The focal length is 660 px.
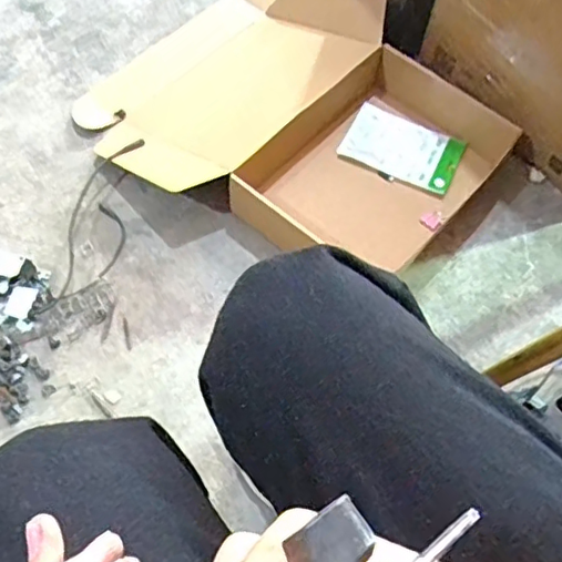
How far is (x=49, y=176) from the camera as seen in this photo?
0.995 metres

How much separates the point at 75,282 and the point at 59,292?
28 millimetres

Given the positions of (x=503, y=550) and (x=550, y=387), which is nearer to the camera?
(x=503, y=550)

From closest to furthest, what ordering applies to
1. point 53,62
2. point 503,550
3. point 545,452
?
point 503,550
point 545,452
point 53,62

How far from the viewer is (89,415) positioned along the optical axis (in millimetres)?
834

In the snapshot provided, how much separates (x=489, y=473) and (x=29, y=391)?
67.1 cm

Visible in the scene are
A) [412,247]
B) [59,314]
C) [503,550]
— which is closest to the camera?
[503,550]

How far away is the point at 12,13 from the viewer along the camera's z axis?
1.163m

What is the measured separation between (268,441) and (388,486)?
0.214ft

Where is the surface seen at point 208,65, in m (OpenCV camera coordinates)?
(-0.124, -0.368, 1.130)

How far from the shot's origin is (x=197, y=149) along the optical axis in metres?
0.990

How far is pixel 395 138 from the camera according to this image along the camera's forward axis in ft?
3.554

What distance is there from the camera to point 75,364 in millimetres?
857

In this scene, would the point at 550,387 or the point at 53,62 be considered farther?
the point at 53,62

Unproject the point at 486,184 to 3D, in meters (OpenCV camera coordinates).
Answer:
(0.336, -0.158, 1.097)

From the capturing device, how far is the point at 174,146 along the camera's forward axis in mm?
1001

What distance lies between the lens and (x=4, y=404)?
32.30 inches

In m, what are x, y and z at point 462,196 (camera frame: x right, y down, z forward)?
(0.287, -0.133, 1.056)

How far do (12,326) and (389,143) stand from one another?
2.102ft

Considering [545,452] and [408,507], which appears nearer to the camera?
[408,507]

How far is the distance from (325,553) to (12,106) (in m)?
1.079

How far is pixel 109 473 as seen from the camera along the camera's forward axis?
0.315 meters

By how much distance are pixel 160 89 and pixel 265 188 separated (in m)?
0.280
